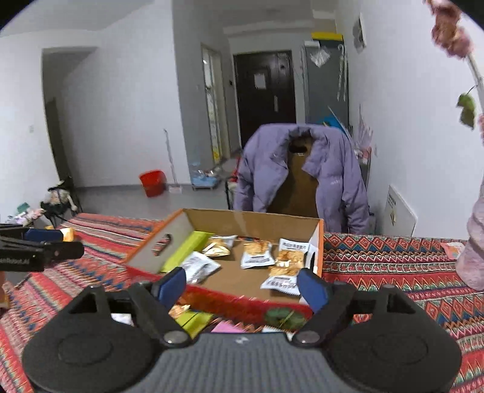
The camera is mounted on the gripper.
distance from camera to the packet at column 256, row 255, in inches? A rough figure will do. around 17 in
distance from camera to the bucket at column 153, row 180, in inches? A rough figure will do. around 109 in
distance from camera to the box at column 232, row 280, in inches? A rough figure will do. around 16 in
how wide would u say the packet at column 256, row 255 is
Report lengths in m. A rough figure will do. around 0.06 m
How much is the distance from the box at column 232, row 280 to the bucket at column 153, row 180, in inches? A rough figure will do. around 107 in
